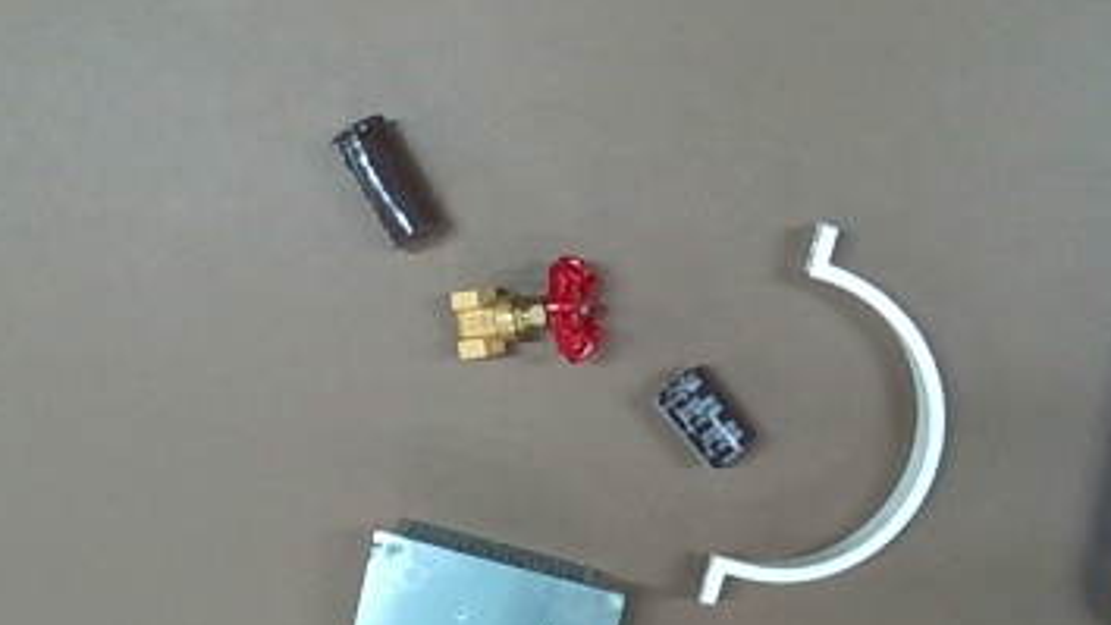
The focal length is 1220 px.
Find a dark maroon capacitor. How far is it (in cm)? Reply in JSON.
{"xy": [368, 146], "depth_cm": 58.7}
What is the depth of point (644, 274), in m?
0.61
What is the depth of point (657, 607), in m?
0.65
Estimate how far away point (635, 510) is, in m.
0.64
